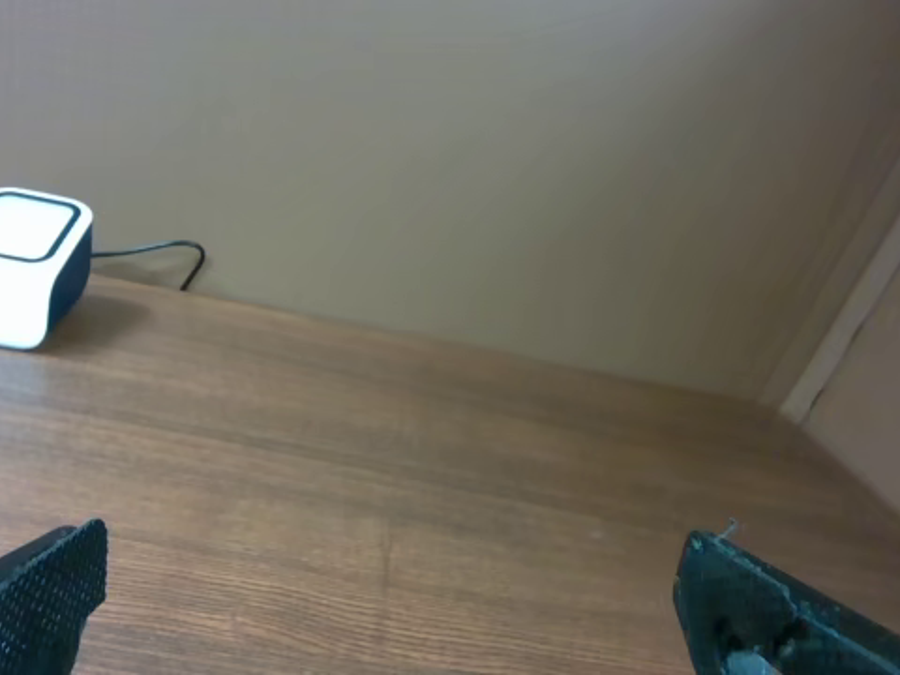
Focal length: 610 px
Question for the scene: gripper goes 0.68 m ahead in its facing direction — is the white barcode scanner at (4, 274) still beyond it?
[A] No
[B] Yes
[A] No
From the wrist camera view, is the white barcode scanner at (4, 274) on the gripper's left side?
[A] Yes
[B] No
[A] Yes
